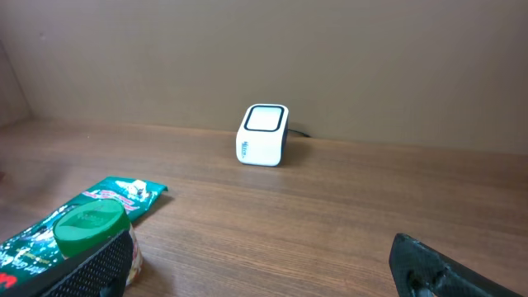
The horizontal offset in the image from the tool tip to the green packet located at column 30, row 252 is two hundred eighty-two millimetres left.
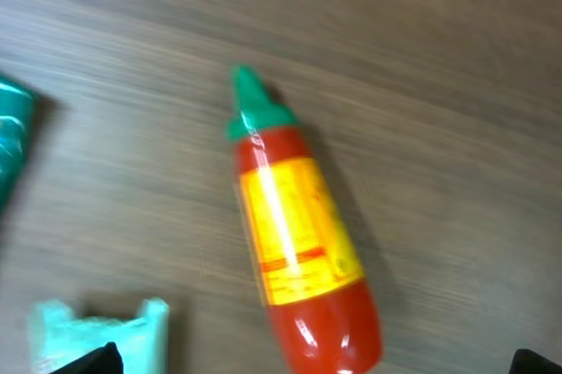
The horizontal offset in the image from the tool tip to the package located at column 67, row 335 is one hundred fifty millimetres left.
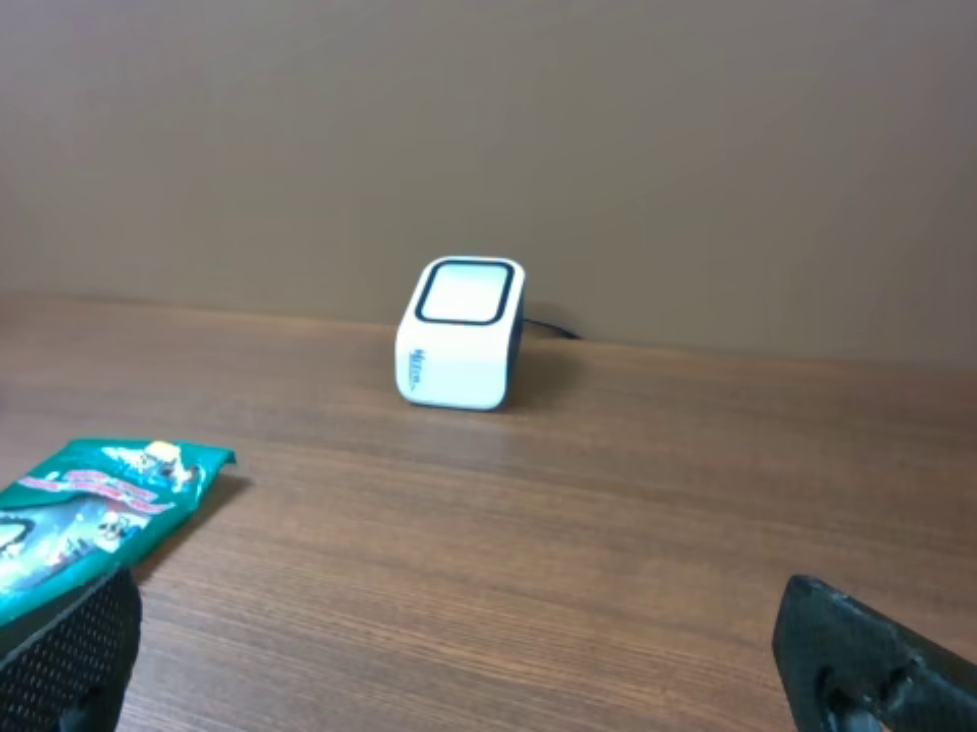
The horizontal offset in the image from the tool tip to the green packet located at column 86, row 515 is two hundred twenty-five millimetres left.
